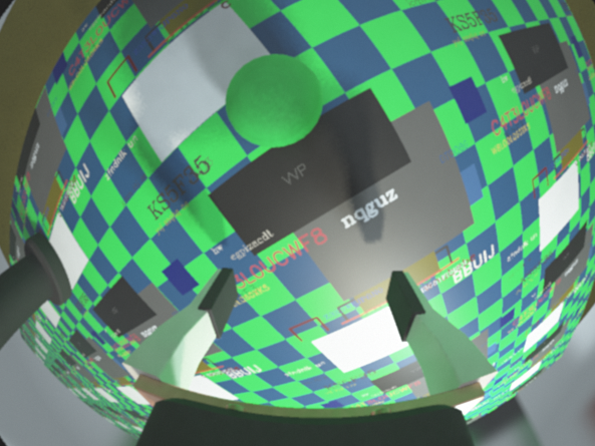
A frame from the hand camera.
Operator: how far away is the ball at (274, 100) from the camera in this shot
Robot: 6.8 cm
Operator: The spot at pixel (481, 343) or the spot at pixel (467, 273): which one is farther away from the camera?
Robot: The spot at pixel (481, 343)
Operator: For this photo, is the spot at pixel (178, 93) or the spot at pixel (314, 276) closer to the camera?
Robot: The spot at pixel (178, 93)
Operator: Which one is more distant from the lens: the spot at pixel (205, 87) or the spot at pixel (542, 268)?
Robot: The spot at pixel (542, 268)
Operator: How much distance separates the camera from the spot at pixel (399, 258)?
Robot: 13.0 cm
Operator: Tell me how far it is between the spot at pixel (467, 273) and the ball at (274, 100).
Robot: 16.6 cm
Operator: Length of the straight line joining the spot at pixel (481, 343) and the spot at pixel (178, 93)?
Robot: 33.5 cm
